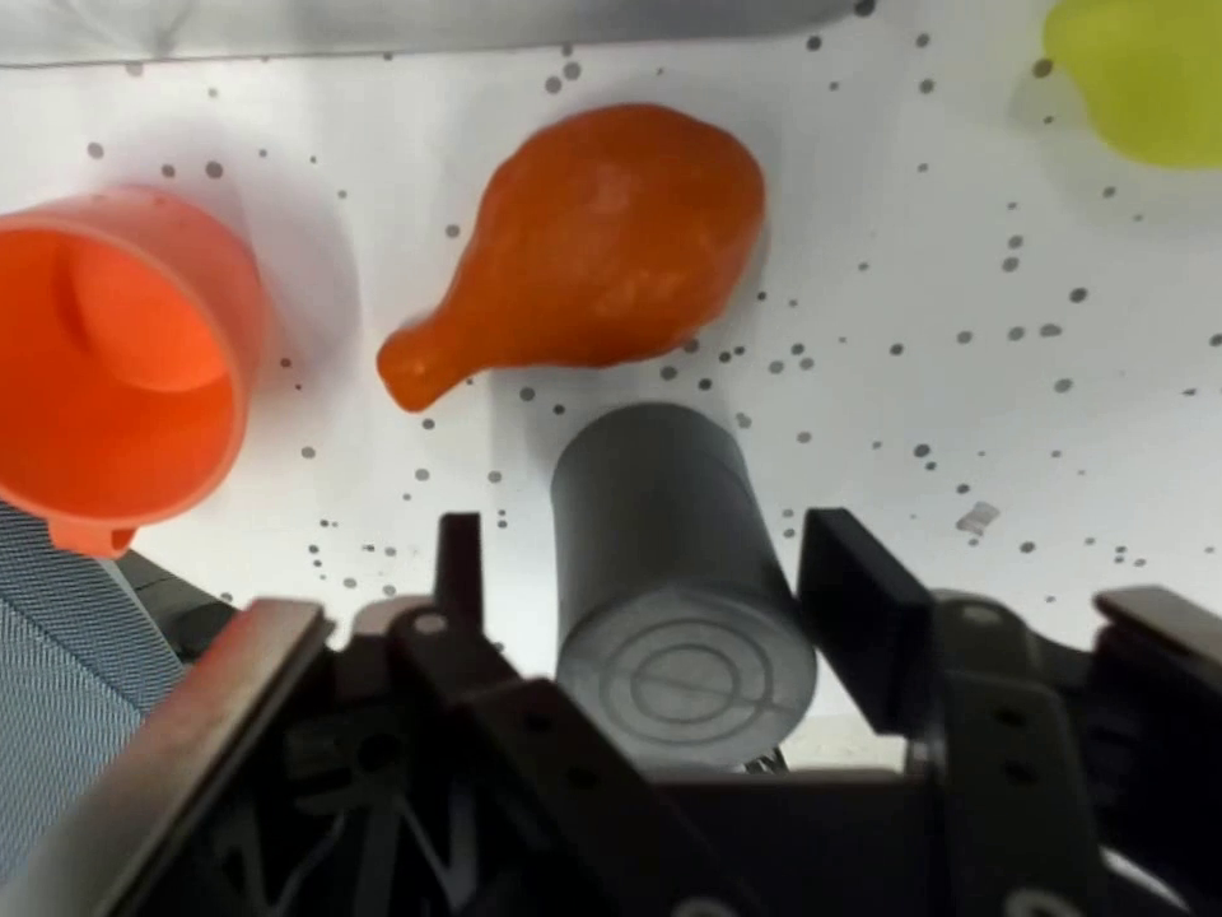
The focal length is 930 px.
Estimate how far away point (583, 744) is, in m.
0.09
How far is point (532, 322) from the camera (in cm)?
16.3
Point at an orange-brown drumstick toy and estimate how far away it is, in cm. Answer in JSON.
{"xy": [610, 242], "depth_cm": 15.1}
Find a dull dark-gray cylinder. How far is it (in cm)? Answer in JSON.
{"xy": [656, 524], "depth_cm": 16.1}
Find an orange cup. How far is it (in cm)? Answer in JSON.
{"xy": [78, 369], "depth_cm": 19.0}
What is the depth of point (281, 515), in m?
0.22
